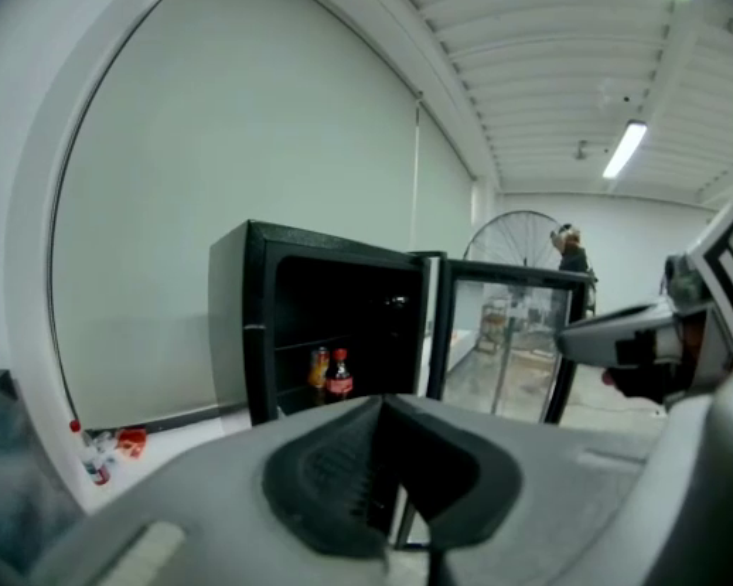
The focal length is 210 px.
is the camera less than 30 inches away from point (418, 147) No
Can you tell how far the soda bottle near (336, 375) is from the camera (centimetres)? The distance from the camera to the soda bottle near (336, 375) is 46.3 centimetres.
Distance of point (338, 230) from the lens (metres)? The distance between the lens and point (338, 230) is 1.043 metres.
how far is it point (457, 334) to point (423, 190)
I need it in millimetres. A straight line from point (457, 334) to point (423, 190) would be 1572 millimetres long.
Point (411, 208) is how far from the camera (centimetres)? Measured from the camera, point (411, 208) is 153.2 centimetres away.
